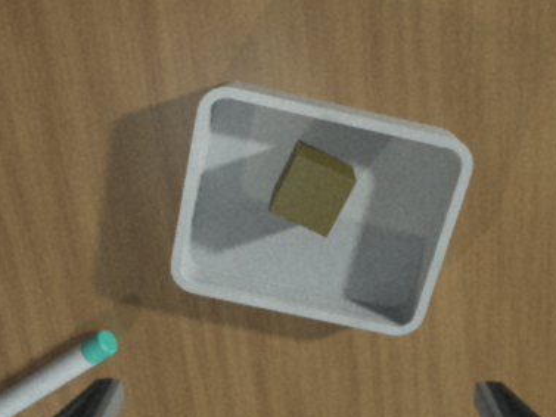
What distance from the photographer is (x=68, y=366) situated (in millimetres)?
307

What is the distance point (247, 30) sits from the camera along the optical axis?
0.261 metres

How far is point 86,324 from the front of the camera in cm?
31.4

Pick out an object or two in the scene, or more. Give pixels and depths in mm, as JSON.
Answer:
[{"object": "marker", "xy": [31, 388], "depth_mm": 313}, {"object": "tray", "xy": [300, 264], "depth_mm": 293}, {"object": "cube", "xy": [313, 189], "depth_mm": 250}]

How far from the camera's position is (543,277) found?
0.956 feet

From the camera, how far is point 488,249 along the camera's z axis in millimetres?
288

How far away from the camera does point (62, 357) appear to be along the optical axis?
0.311 m

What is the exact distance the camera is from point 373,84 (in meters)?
0.266

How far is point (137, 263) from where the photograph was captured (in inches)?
11.85

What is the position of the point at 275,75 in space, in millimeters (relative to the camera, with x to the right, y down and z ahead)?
(-1, -61, 267)
